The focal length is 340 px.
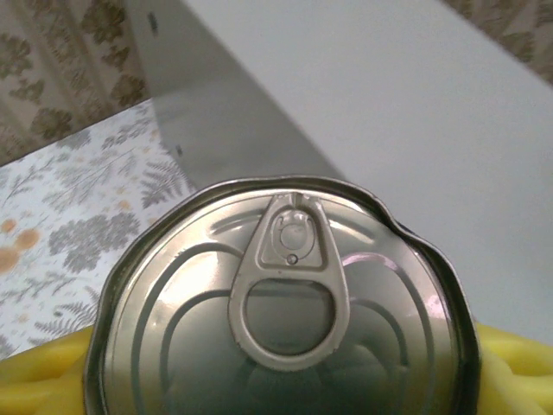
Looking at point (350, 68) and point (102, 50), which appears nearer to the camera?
point (350, 68)

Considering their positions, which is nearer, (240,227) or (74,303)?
(240,227)

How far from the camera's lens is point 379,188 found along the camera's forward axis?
0.205m

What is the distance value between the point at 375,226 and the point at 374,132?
0.540ft

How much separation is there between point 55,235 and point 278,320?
1.829ft

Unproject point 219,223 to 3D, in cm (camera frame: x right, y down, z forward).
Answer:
(-1.3, 0.3, 7.2)

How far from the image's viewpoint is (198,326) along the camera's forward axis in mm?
69

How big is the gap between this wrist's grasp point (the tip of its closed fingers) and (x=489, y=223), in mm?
170

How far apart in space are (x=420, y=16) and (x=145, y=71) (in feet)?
1.119

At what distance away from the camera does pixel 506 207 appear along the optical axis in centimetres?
21.2

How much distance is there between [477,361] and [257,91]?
21.1 centimetres

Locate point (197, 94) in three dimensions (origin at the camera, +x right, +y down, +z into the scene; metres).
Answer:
(-0.082, -0.114, 0.337)

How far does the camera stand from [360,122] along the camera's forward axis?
0.746 ft

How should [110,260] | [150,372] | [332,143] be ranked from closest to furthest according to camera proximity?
[150,372], [332,143], [110,260]

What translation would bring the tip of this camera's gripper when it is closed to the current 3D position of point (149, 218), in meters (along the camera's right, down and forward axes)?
(-0.211, -0.018, 0.448)

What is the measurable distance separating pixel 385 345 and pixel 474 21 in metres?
0.784

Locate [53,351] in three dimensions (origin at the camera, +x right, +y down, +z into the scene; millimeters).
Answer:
(-49, 31, 72)

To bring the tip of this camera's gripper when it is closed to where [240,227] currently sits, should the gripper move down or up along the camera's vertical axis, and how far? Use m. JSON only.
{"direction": "up", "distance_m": 0.030}

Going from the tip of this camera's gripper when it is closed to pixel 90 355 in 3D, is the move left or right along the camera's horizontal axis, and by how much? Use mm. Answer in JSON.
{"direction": "left", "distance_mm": 38}

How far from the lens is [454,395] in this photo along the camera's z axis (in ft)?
0.242

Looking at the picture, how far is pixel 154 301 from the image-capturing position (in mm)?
68

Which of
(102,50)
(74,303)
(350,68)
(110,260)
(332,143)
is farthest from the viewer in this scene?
(102,50)

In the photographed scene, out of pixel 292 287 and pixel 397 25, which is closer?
pixel 292 287

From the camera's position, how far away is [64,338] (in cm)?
7.9

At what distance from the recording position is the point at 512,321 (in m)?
0.178

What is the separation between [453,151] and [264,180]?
0.652 feet

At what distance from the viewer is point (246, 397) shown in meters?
0.067
